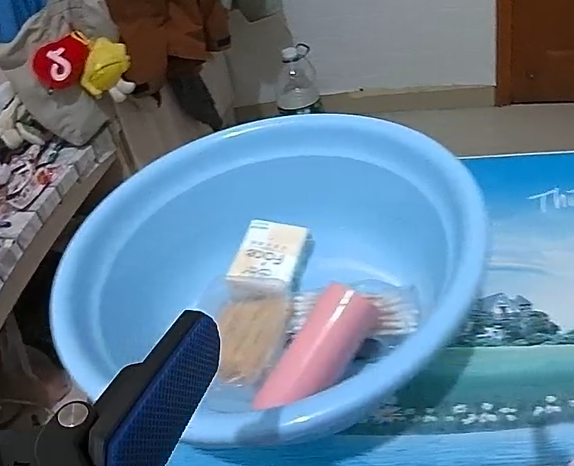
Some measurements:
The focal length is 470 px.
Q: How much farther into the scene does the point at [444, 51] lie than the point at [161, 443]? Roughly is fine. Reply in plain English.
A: In this image, the point at [444, 51] is behind the point at [161, 443] by roughly 133 cm.
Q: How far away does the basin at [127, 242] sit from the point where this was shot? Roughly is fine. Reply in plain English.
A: The camera is separated from the basin at [127, 242] by 31 cm.
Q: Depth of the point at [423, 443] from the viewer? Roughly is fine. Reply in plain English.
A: Along the camera's viewing axis, the point at [423, 443] is 22 cm out.
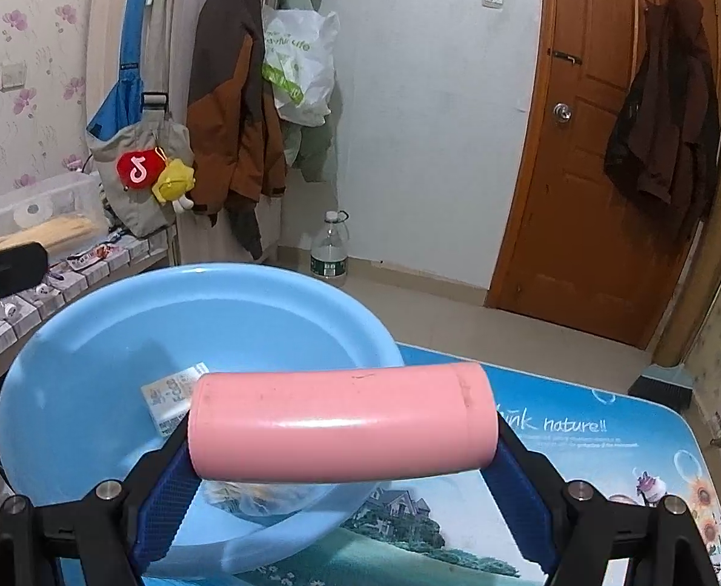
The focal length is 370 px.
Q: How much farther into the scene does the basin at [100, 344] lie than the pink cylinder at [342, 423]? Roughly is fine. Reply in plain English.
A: In this image, the basin at [100, 344] is behind the pink cylinder at [342, 423] by roughly 14 cm.
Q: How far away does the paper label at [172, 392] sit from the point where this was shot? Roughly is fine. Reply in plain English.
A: The camera is separated from the paper label at [172, 392] by 25 cm.
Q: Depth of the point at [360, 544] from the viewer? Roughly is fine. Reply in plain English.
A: Along the camera's viewing axis, the point at [360, 544] is 19 cm out.
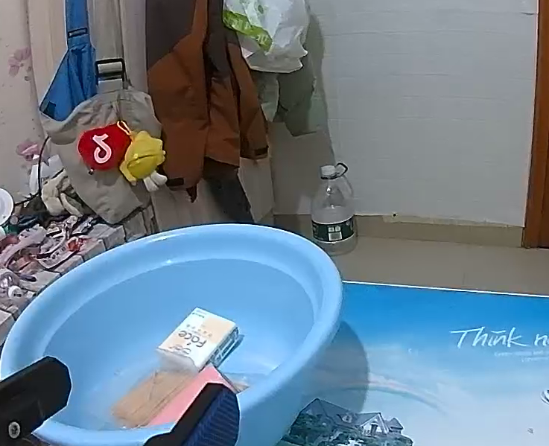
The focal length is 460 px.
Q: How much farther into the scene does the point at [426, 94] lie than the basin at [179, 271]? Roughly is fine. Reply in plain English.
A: In this image, the point at [426, 94] is behind the basin at [179, 271] by roughly 101 cm.
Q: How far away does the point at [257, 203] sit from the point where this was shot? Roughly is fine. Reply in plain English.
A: The camera is separated from the point at [257, 203] by 170 cm.
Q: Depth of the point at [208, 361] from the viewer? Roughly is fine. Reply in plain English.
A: Along the camera's viewing axis, the point at [208, 361] is 35 cm out.
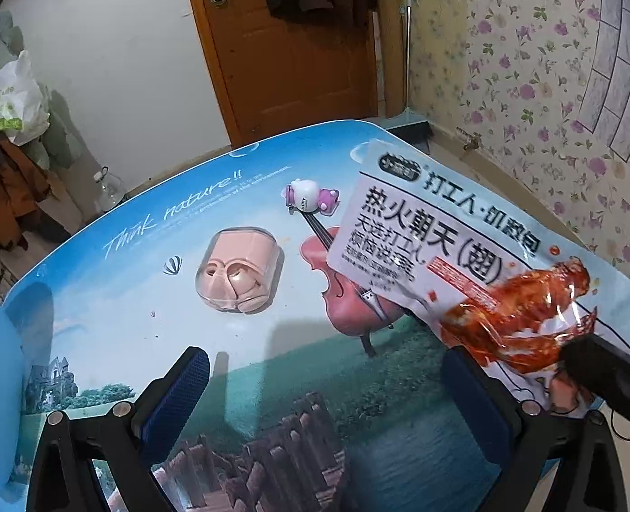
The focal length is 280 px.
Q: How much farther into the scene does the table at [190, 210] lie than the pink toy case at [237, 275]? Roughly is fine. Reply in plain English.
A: In this image, the table at [190, 210] is behind the pink toy case at [237, 275] by roughly 9 cm.
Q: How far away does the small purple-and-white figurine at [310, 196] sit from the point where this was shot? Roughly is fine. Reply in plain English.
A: The camera is separated from the small purple-and-white figurine at [310, 196] by 17 cm.
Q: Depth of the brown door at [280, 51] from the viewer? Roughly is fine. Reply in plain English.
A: Along the camera's viewing axis, the brown door at [280, 51] is 107 cm out.
